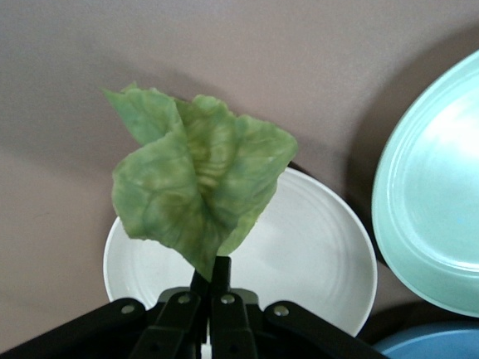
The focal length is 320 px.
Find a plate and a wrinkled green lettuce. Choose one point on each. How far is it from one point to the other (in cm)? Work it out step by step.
Plate: pixel (435, 184), depth ≈ 21.6 cm
Wrinkled green lettuce: pixel (192, 192), depth ≈ 13.4 cm
Offset in the image plane ≈ 15.3 cm
Depth offset = 21.6 - 13.4 = 8.2 cm
Straight-line distance = sqrt(offset in the image plane^2 + depth offset^2) = sqrt(15.3^2 + 8.2^2) = 17.4 cm
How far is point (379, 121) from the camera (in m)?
0.21
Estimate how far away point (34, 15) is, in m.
0.21
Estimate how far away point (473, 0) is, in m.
0.19
